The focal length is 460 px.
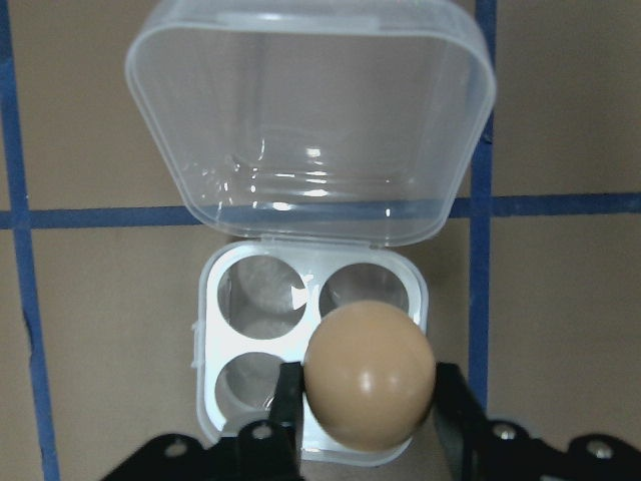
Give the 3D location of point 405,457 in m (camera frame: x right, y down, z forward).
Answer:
(0.044, 0.119, 0.254)

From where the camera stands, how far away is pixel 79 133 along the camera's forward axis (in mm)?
240

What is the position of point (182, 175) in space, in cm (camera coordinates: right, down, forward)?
(-7.1, -3.3, 23.2)

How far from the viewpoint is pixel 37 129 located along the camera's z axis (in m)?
0.241

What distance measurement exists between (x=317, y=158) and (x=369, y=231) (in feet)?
0.144

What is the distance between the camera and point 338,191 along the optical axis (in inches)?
9.01

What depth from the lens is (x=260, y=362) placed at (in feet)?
0.757

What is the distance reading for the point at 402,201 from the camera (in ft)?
0.747

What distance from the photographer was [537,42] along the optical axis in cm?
22.1

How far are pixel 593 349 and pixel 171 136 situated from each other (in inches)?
9.49

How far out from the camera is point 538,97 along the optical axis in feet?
0.735

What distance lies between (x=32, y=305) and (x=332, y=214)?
0.174 meters

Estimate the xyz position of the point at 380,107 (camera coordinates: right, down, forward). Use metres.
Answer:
(0.026, -0.064, 0.222)

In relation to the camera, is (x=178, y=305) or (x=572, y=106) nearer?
(x=572, y=106)

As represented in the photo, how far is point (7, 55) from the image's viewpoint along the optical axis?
0.236 meters

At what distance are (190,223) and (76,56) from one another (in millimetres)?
102

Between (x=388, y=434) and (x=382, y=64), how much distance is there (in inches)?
6.45

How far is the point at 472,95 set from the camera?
22.1 cm

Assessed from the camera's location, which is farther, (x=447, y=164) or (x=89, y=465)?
(x=89, y=465)

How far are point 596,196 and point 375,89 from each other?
0.399ft
